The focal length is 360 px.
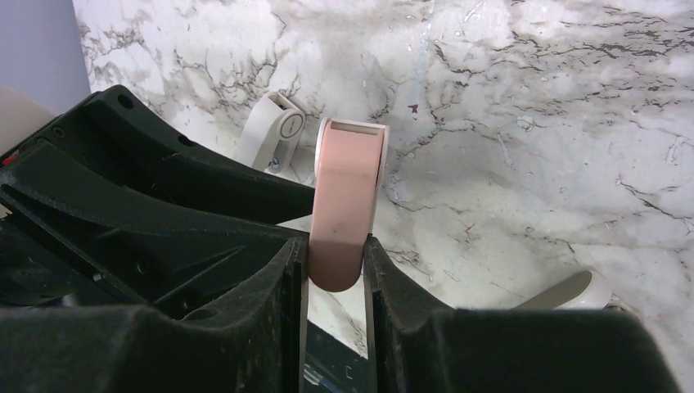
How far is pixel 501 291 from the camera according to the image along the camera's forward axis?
209 millimetres

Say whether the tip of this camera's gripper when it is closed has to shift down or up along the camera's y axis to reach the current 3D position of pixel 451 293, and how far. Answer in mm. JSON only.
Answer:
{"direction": "down", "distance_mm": 43}

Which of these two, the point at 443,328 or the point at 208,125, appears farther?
the point at 208,125

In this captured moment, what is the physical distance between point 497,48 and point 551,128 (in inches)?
1.86

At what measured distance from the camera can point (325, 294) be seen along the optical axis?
0.31 m

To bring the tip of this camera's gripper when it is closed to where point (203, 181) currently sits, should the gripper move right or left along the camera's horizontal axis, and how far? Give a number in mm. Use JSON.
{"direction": "left", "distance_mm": 69}

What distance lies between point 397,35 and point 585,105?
0.344ft

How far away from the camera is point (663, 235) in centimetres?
15.5

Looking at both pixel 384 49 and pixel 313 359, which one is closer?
pixel 384 49

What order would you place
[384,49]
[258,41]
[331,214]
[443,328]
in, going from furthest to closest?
[258,41] → [384,49] → [331,214] → [443,328]

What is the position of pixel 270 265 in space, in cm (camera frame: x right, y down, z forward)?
(-2.4, 2.0, 10.8)

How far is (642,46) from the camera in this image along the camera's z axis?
142mm

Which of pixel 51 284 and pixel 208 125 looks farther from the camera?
pixel 208 125

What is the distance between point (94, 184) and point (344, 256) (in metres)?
0.10

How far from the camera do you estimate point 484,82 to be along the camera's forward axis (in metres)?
0.18

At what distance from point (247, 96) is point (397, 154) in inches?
5.86

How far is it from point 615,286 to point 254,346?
0.18 metres

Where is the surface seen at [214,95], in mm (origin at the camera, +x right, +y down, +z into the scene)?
(-124, -95, 326)

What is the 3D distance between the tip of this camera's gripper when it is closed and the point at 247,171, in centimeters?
6.9

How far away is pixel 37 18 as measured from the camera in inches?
18.76

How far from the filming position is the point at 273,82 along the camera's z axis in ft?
0.90

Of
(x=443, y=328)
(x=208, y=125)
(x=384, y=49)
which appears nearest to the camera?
(x=443, y=328)

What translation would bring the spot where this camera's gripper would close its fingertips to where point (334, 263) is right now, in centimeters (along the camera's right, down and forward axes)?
(-0.1, 0.6, -1.1)

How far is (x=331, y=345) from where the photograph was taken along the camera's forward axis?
32.4 cm

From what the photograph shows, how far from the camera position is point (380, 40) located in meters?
0.21

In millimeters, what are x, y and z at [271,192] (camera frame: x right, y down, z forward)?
(-41, -3, 189)

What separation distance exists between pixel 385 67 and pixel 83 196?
16.6 centimetres
